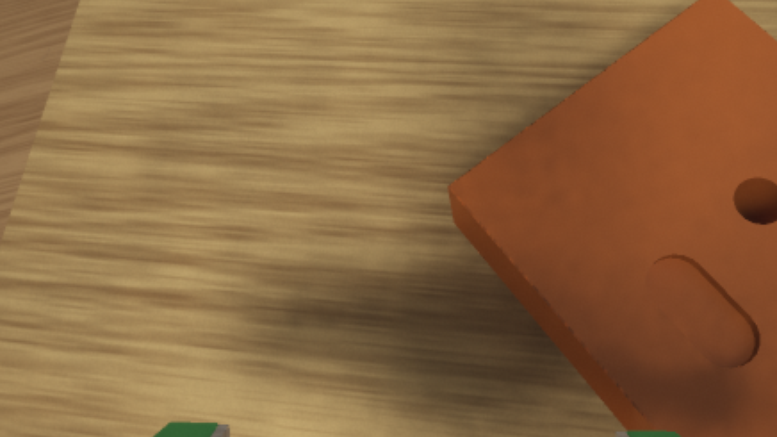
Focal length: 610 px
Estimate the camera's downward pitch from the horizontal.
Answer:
68°
